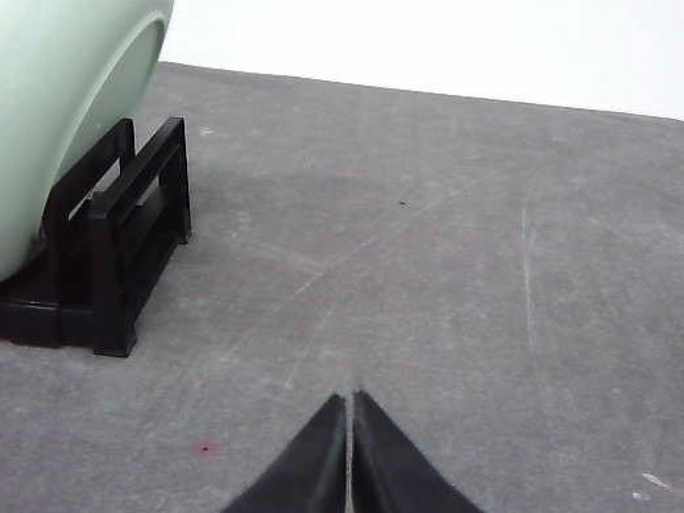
In this photo, of the point at <199, 259> and the point at <150, 376>, the more distant one is the point at <199, 259>.
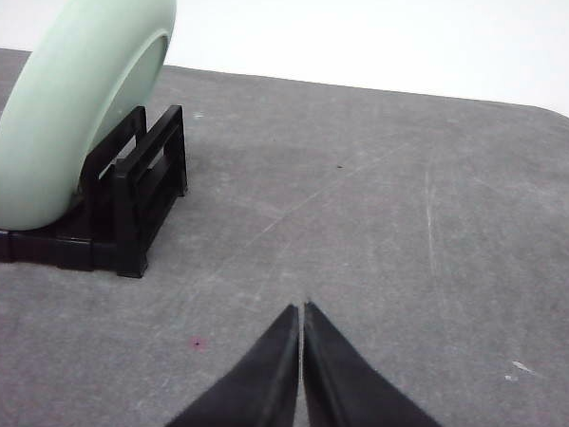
In this photo, of the point at <532, 184> and the point at <86, 417>, the more distant one is the point at <532, 184>.
